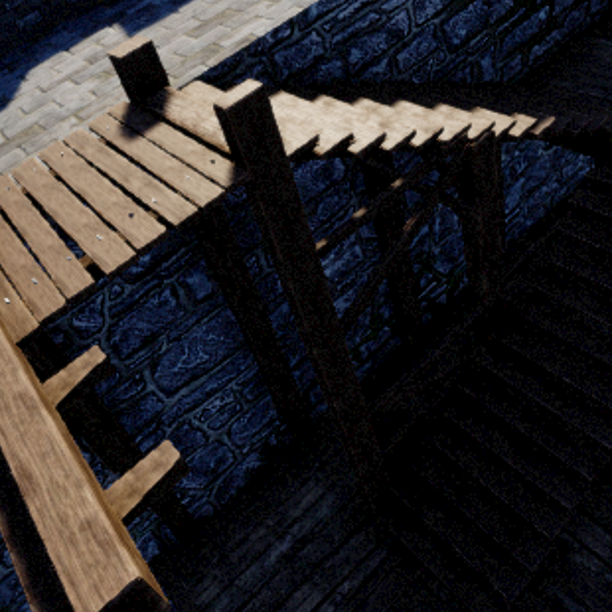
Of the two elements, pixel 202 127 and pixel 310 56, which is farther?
pixel 310 56

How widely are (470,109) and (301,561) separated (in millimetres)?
6110

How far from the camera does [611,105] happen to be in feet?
27.9

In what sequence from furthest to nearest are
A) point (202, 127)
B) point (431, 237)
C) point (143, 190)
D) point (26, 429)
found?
point (431, 237)
point (202, 127)
point (143, 190)
point (26, 429)

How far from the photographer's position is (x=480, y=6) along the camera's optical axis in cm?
792

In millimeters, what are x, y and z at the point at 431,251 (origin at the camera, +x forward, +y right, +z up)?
(9946, 1882, 912)

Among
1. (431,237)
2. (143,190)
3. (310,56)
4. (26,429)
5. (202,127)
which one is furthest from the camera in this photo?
(431,237)

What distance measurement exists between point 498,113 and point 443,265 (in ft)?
12.5

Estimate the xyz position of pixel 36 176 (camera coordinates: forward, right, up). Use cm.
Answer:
(494, -224, 108)

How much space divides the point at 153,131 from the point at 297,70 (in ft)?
7.28

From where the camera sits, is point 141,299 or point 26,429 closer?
point 26,429

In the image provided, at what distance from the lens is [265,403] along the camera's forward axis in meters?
9.07

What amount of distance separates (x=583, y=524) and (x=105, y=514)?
24.2 feet

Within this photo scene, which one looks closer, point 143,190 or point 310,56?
point 143,190

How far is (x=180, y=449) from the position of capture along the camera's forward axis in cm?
835

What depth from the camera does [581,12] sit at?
31.0ft

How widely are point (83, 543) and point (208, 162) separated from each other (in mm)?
2772

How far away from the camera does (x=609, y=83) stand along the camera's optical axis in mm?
8801

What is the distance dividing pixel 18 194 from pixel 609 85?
7.87 meters

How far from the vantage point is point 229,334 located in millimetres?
7891

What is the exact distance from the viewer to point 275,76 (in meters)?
6.36

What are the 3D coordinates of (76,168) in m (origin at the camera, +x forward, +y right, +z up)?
(4.88, -1.88, 1.13)

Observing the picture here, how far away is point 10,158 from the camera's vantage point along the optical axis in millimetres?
5584
